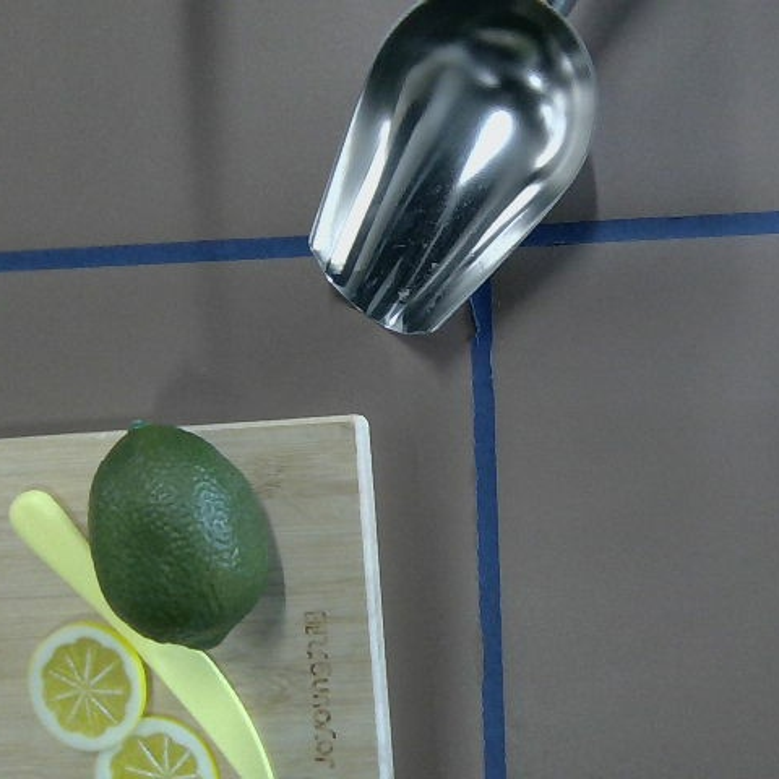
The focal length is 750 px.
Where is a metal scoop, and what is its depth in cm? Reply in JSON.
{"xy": [473, 117], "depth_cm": 32.0}
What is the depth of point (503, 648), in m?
0.347
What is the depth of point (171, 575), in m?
0.281
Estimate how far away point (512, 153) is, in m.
0.319
